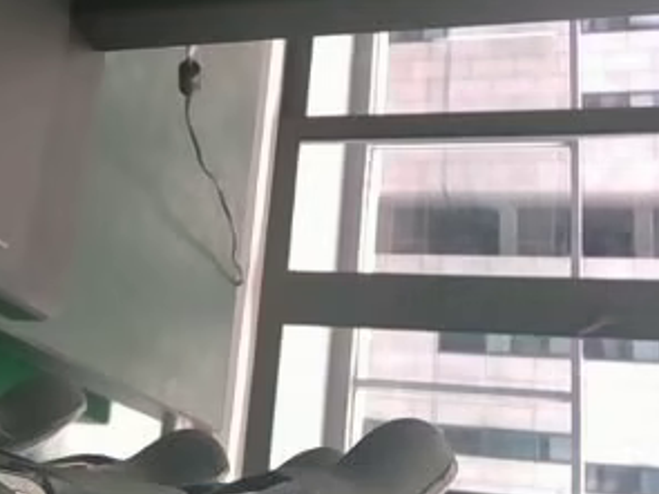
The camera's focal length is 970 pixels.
### Next: pixel (566,7) or pixel (532,298), which is closer to the camera?
Pixel (566,7).

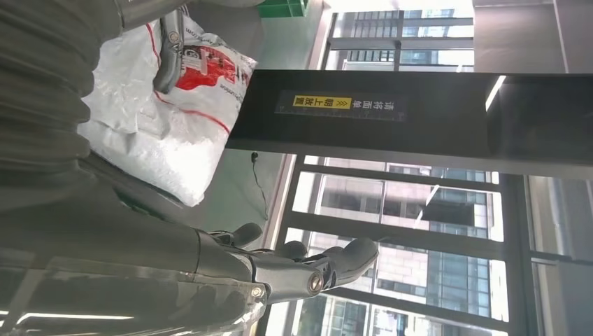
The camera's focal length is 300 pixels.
### Next: pixel (563,119) or pixel (519,300), which is closer to the camera?
Pixel (563,119).

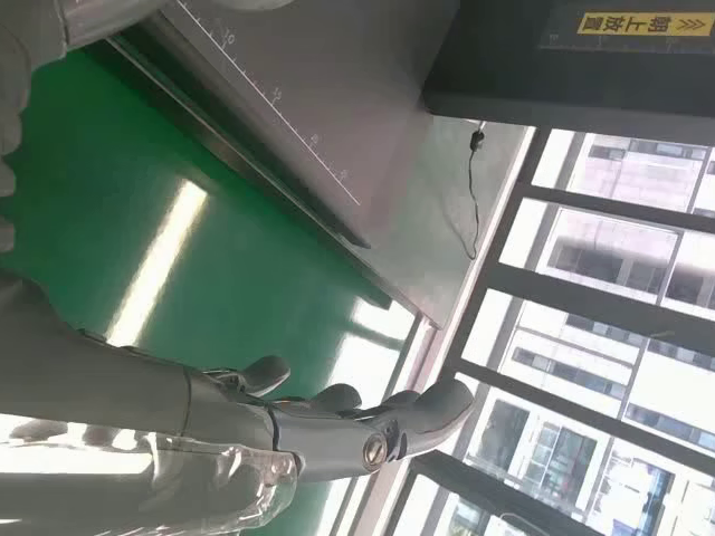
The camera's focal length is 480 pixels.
### Next: pixel (427,298) or pixel (190,222), which is closer to the camera?
Pixel (190,222).

